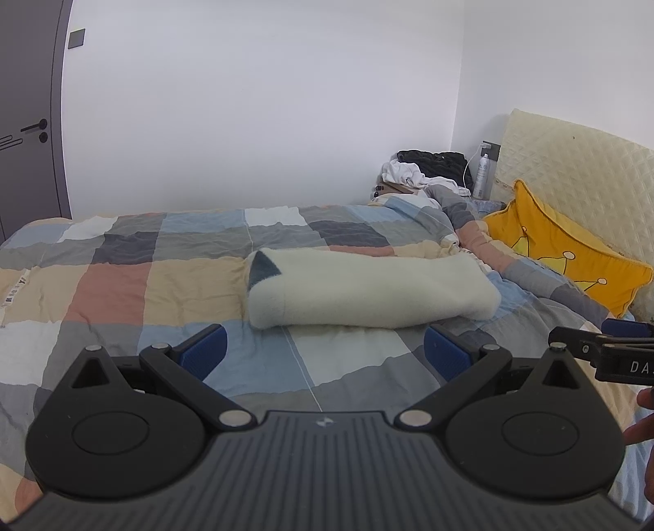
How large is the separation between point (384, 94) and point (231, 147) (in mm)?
853

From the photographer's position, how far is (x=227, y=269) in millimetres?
742

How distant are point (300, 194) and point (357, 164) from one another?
13.97 inches

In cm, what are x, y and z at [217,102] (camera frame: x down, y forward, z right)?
(-71.9, 119.7, -47.9)

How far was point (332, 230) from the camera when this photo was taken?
0.97 metres

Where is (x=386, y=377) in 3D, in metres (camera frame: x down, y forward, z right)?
(0.184, 0.473, 0.099)

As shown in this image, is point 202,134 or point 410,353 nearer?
point 410,353

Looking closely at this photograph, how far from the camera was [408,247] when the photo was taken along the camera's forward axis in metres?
0.91

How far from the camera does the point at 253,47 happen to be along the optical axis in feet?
3.72

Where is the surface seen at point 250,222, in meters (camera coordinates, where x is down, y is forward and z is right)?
(-0.135, 1.007, -0.246)

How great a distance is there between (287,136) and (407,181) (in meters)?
0.63

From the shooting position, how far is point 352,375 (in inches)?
18.67

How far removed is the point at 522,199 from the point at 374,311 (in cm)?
92.6

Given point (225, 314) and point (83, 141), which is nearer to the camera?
point (225, 314)

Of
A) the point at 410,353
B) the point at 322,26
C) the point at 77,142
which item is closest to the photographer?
the point at 410,353

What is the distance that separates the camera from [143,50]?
0.93 metres

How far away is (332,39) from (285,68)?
11.53 inches

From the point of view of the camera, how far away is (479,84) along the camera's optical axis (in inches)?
58.06

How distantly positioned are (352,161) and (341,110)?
0.28m

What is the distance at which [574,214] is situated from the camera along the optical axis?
928mm

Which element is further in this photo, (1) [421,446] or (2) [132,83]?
(2) [132,83]

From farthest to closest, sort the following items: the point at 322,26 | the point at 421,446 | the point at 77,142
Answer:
the point at 322,26, the point at 77,142, the point at 421,446

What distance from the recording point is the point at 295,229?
0.98 metres
